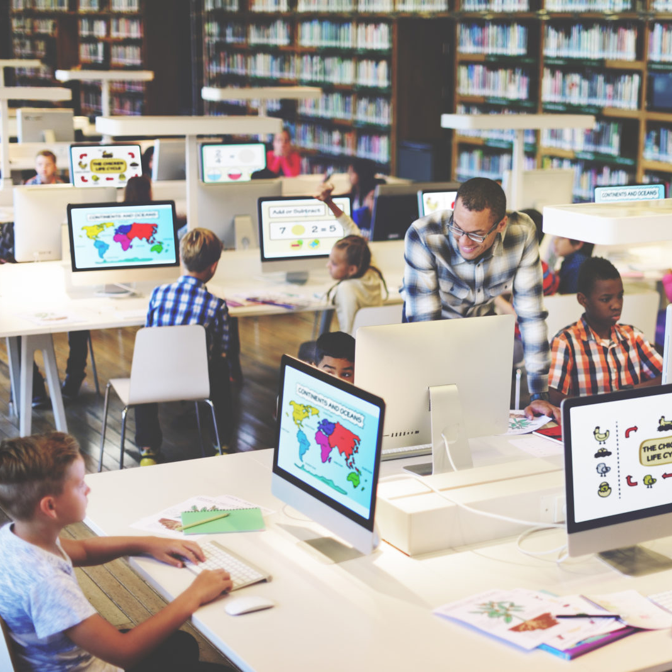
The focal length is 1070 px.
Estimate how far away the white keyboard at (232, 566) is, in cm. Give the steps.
Endpoints: (198, 541), (265, 581)
Actual size ~ 16.7 cm
Size in the image = sqrt((265 - 198)**2 + (581 - 541)**2) = 78 px
Depth = focal length * actual size / size in the image = 1070 * 16.7 / 78 = 229.1 cm
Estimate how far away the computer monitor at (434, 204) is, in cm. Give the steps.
Endpoints: (417, 196), (456, 196)
Actual size ~ 22.7 cm
Size in the image = 456 - 417 = 39 px
Depth = focal length * actual size / size in the image = 1070 * 22.7 / 39 = 622.8 cm
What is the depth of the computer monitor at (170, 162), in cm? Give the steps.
Endpoints: (168, 138), (168, 180)
Actual size ~ 32.4 cm
Size in the image = 180 - 138 = 42 px
Depth = focal length * actual size / size in the image = 1070 * 32.4 / 42 = 825.4 cm
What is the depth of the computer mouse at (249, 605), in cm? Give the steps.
Endpoints: (225, 611), (272, 600)
Actual size ~ 9.5 cm
Size in the image = sqrt((272 - 225)**2 + (611 - 600)**2) = 48 px
Depth = focal length * actual size / size in the image = 1070 * 9.5 / 48 = 211.8 cm
